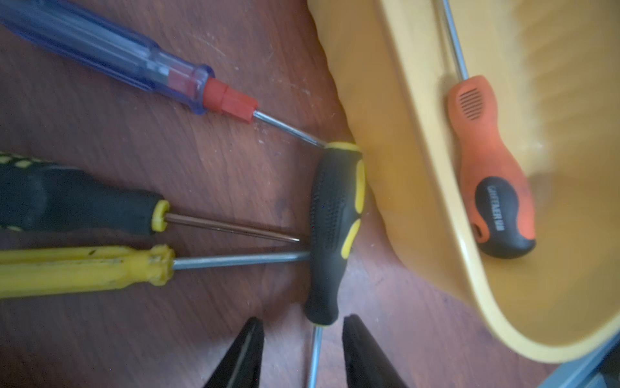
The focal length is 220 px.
Horizontal and vertical move so the jaws point at the blue screwdriver seen at (100, 43)?
[1] 3.4 inches to the right and 4.0 inches down [2] 3.4 inches to the left and 4.0 inches up [3] 3.4 inches to the left and 4.0 inches down [4] 3.4 inches to the right and 4.0 inches up
Answer: 2
Camera view: the black-and-yellow screwdriver seen at (332, 228) left or right of the gripper?
[1] left [2] right
Answer: 2
image from the wrist: is it up or down to get on the black-and-yellow screwdriver seen at (332, 228)
[1] down [2] up
Answer: 2
How far is the black-and-yellow screwdriver seen at (332, 228) from where the picture was taken?
[1] 5.7 inches [2] 8.3 inches [3] 3.9 inches [4] 12.1 inches
Answer: 3
